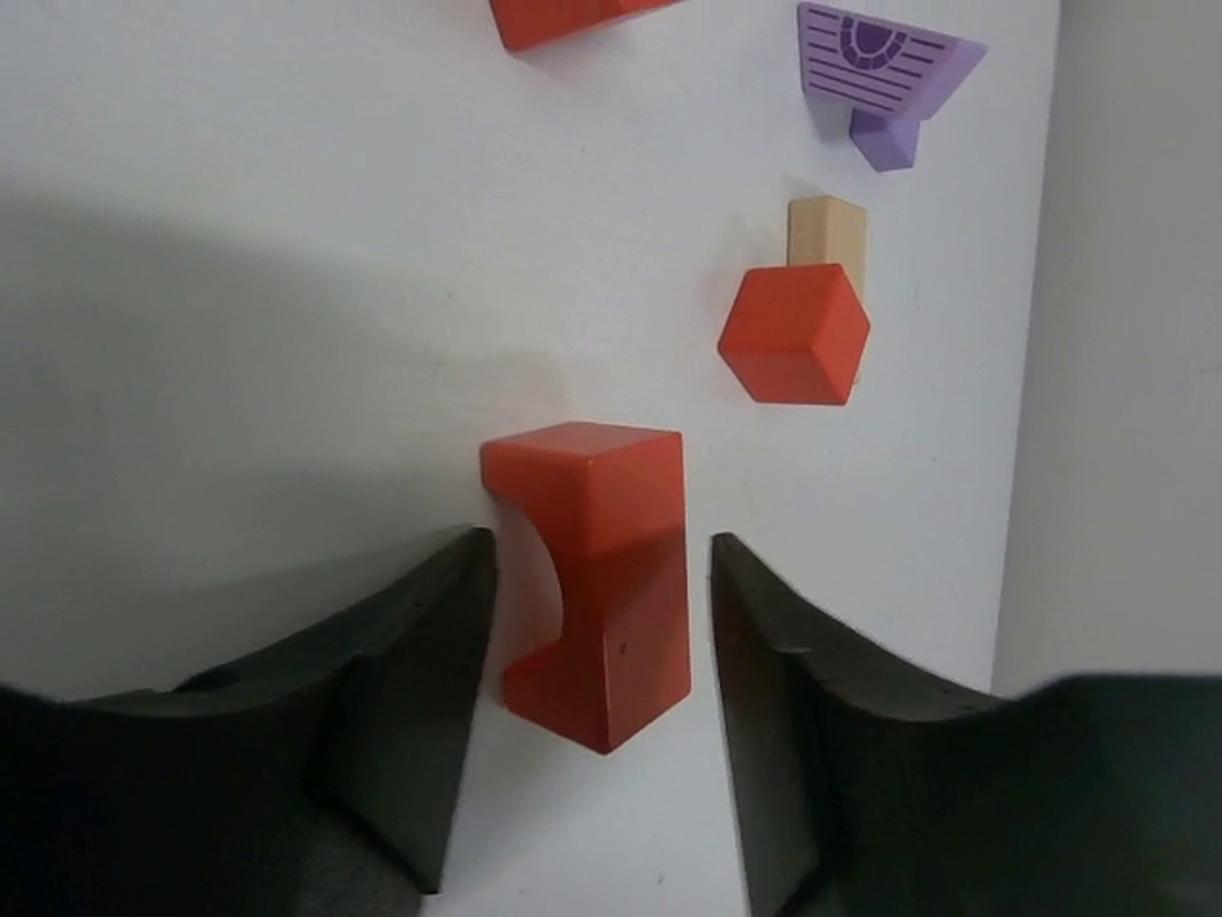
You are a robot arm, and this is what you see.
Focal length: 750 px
**Is the breadth of the red-orange cube smaller than 10 cm?**
yes

**Say the depth of the upright red-orange arch block @ (592, 574). Measure in centimetres. No need to be exact.**
13 cm

**Determine whether the pale tan block @ (829, 234) or the red-orange cube is closer to the camera.**
the red-orange cube

